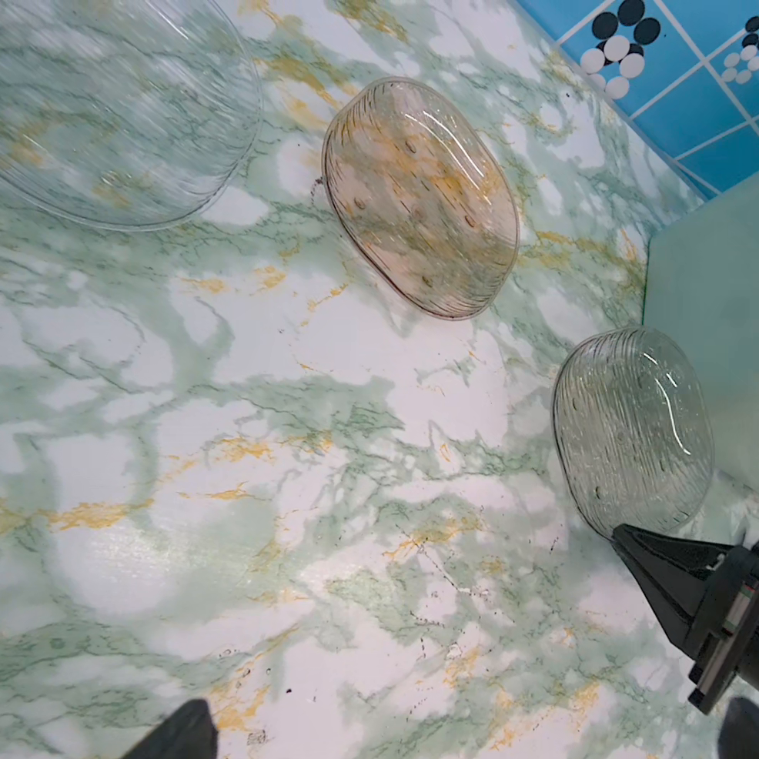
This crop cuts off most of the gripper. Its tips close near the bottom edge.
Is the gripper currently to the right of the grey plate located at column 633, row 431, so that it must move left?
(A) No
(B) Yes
A
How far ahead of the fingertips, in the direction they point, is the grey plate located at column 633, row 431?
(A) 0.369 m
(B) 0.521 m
A
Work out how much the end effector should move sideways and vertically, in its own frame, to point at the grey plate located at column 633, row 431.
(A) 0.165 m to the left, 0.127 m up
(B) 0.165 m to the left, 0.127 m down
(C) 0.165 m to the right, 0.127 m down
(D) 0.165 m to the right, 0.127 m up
C
